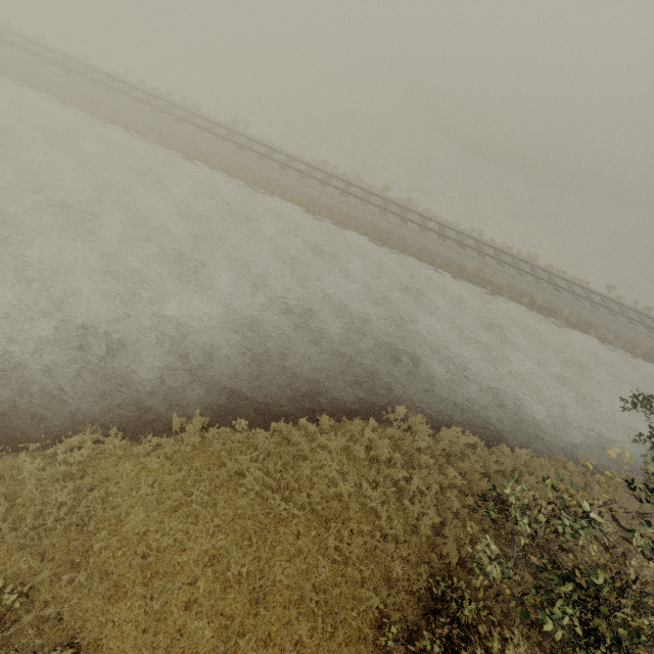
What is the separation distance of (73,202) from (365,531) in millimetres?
17328

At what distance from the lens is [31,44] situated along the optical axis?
21188 millimetres

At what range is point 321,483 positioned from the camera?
31.1ft

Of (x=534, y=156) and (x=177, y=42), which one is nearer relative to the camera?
(x=177, y=42)

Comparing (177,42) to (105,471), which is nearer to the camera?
(105,471)

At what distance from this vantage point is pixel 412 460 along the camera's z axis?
11.0 meters

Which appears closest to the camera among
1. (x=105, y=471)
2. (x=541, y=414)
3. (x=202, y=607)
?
(x=202, y=607)

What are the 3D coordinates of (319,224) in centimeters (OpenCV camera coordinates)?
(-46, -612, 1950)

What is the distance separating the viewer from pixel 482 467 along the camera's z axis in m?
11.4

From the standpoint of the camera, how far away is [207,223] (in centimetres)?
1630

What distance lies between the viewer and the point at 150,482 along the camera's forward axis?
26.4 ft

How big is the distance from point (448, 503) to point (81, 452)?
392 inches

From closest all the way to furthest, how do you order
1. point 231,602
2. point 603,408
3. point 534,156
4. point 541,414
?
point 231,602, point 541,414, point 603,408, point 534,156

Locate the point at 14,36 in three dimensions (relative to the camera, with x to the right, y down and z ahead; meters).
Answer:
(-20.30, -18.91, 21.27)

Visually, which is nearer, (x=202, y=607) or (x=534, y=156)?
(x=202, y=607)

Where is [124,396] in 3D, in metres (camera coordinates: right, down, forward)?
(-5.88, 2.03, 9.48)

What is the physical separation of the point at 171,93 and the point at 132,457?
2580cm

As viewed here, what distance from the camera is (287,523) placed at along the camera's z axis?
8.54m

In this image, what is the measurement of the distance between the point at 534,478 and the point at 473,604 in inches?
235
